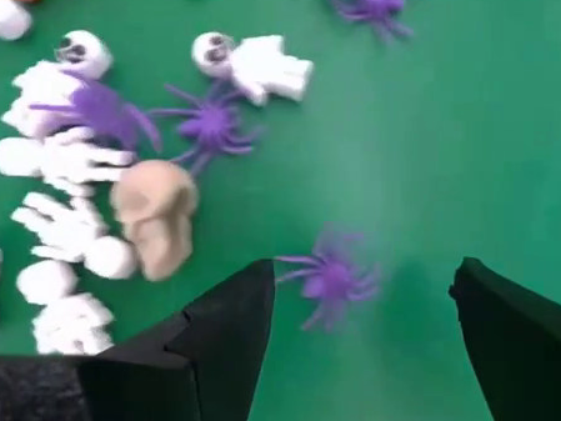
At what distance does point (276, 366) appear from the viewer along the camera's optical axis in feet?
0.403

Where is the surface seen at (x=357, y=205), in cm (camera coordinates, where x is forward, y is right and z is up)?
(12.4, 2.4, 0.2)

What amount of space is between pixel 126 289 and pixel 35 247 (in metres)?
0.029

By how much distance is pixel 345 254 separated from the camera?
0.408 ft

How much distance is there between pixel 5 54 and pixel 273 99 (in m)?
0.084

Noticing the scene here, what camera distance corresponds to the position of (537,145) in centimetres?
12.5

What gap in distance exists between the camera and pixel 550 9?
13.1 centimetres

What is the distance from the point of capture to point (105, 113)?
0.129 m

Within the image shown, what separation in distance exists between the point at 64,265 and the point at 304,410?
8.2 cm

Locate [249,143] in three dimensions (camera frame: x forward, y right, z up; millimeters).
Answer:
(130, -9, 21)

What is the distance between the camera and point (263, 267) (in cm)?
10.5

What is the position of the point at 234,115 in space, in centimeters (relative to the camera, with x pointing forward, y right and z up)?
(13.2, -1.4, 3.0)

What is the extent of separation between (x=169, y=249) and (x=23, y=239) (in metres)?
0.048

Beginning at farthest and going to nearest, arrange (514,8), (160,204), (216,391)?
(514,8)
(160,204)
(216,391)

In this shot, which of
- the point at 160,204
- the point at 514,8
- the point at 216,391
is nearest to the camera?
the point at 216,391

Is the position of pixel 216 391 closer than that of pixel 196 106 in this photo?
Yes

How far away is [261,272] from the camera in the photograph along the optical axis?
0.335 feet

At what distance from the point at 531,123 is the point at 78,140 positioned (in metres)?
0.143

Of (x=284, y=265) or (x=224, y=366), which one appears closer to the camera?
(x=224, y=366)

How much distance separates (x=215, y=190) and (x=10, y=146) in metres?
0.059

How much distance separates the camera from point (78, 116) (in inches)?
4.98

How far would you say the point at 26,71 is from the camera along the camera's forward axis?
0.135m
